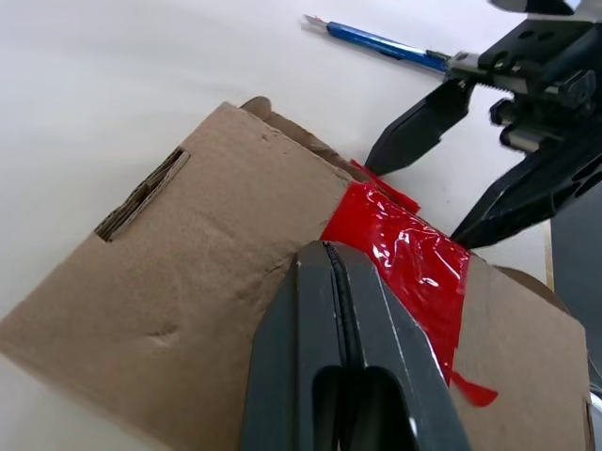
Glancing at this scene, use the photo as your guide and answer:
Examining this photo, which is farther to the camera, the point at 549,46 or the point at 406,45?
the point at 406,45

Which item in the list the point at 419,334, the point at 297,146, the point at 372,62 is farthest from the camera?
the point at 372,62

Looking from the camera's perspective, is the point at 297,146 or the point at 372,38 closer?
the point at 297,146

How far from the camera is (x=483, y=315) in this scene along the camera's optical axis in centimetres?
11.3

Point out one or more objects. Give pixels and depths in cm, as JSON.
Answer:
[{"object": "blue cutter", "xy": [376, 41], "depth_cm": 25.8}]

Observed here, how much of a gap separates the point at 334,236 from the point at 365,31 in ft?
0.713

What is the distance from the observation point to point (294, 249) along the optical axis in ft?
0.341

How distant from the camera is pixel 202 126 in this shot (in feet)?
0.385

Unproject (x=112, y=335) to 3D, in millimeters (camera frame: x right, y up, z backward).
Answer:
(-39, -23, -77)

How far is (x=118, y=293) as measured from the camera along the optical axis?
0.264ft

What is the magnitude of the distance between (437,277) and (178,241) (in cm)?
7.5

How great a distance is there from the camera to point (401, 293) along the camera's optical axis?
104mm

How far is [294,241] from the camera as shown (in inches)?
4.15

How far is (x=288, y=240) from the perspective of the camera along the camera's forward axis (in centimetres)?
10.5

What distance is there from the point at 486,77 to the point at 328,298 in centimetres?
15.2

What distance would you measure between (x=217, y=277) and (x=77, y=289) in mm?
30

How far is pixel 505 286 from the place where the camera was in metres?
0.123

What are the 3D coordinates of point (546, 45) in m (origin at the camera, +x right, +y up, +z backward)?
(0.098, 0.073, -0.146)
